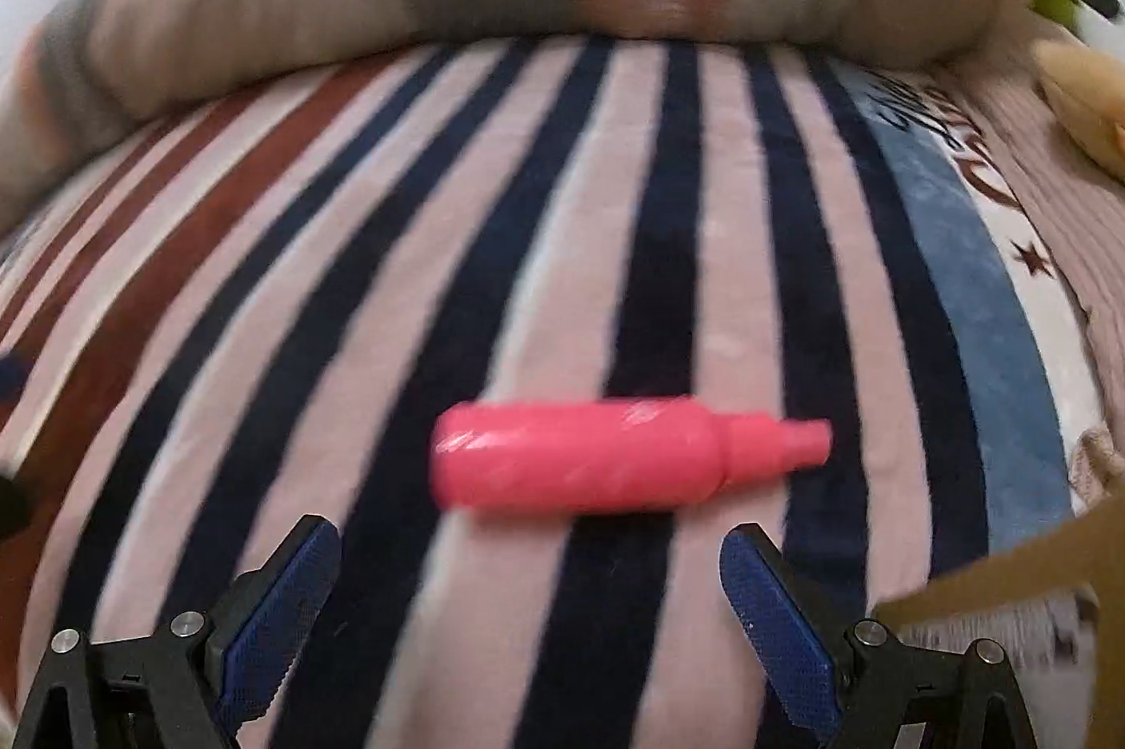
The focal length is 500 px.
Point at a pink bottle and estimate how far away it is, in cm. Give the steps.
Pixel: (612, 456)
Edges: (629, 399), (632, 510)
Size in the image = √((632 - 629)² + (510 - 399)²) = 111 px
True size ≈ 3.1 cm
Distance = focal length · true size / size in the image = 500 · 3.1 / 111 = 14.0 cm
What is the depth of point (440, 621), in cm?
13.2
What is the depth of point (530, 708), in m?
0.12
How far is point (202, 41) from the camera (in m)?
0.33
